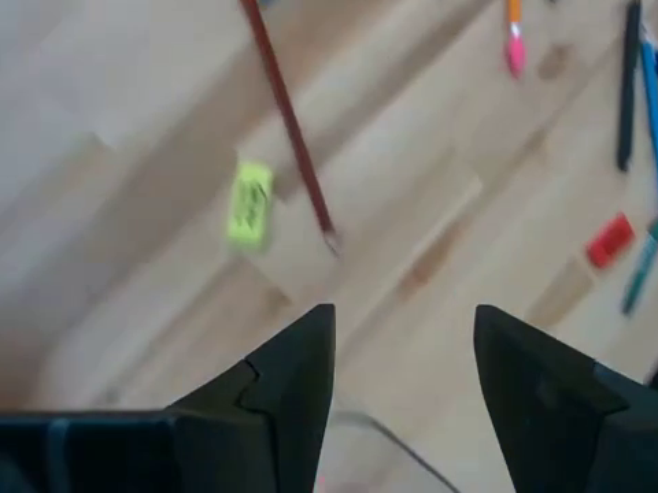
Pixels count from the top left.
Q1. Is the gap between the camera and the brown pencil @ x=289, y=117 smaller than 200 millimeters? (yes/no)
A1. No

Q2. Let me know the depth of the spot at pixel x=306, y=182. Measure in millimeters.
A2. The spot at pixel x=306, y=182 sits about 282 millimeters away.

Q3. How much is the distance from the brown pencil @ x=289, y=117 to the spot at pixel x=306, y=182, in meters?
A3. Roughly 0.041 meters in a straight line.

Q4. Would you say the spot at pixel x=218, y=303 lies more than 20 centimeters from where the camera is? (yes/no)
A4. Yes

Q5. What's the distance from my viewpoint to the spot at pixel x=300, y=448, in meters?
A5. I'd estimate 0.074 meters.

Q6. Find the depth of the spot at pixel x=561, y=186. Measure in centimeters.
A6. Looks like 32.7 centimeters.

